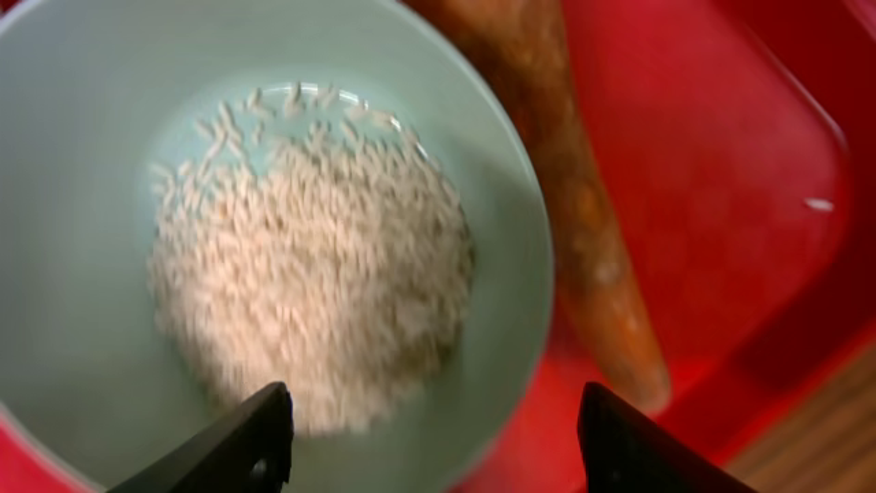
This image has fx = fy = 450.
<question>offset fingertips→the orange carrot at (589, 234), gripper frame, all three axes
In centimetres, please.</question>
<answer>3.7 centimetres to the right; 2.8 centimetres up; 2.6 centimetres forward.</answer>
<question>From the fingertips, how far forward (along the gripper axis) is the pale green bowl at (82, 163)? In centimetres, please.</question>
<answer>2.9 centimetres.</answer>
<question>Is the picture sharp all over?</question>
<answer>No, the whole picture is rather soft and blurry, especially toward the edges.</answer>
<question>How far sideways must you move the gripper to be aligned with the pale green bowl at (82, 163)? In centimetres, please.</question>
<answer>8.1 centimetres to the left.</answer>
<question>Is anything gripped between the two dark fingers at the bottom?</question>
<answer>No, the fingers are spread apart and don't appear to be gripping anything.</answer>
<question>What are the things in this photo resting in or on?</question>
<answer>A shiny red tray or bin</answer>
